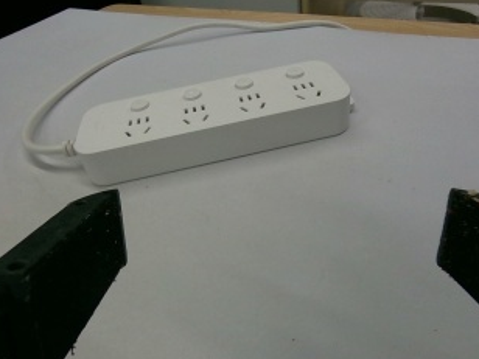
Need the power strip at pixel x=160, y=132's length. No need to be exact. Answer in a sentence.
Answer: Lengthwise, the power strip at pixel x=160, y=132 comes in at around 20 cm.
